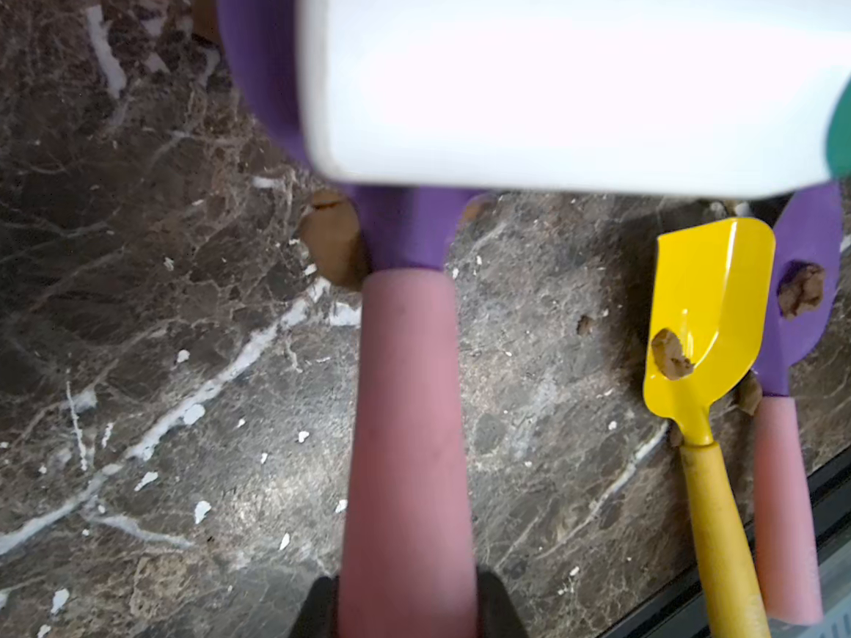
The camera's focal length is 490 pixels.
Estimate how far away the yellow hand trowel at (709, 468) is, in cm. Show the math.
Actual size ≈ 18.6 cm
Endpoints: (709, 224), (709, 621)
Size in the image = 621 − 224 = 397 px
Distance = focal length × actual size ÷ size in the image = 490 × 18.6 ÷ 397 = 23.0 cm
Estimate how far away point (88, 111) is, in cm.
16.0
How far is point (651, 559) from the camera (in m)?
0.263
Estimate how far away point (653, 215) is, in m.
0.232
